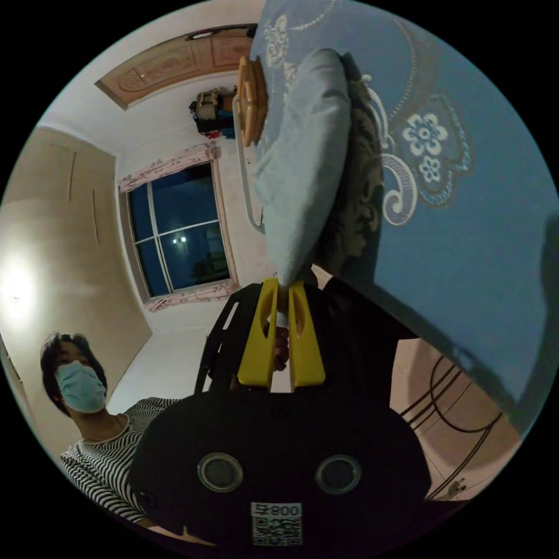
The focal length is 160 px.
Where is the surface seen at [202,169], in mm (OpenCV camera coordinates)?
(-1608, -2422, 2644)

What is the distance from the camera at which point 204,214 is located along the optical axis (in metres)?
3.05

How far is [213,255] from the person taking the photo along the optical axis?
3430mm

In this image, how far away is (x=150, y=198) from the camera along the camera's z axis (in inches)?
103.38

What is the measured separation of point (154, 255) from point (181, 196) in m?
1.47

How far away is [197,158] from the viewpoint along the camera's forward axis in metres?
2.39

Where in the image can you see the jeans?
[303,169]

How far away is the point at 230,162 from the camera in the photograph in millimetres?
2569

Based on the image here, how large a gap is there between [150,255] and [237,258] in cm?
215.8

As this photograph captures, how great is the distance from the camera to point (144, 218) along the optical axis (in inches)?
108.23

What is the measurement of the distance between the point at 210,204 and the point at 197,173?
2.491ft

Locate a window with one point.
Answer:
(174, 227)

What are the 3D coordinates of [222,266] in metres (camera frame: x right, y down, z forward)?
(-1.330, -0.462, 3.557)

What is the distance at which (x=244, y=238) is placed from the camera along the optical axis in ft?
10.66

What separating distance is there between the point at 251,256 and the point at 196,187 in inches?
75.76

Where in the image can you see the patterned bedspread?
[466, 233]

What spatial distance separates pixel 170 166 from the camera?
7.642 feet
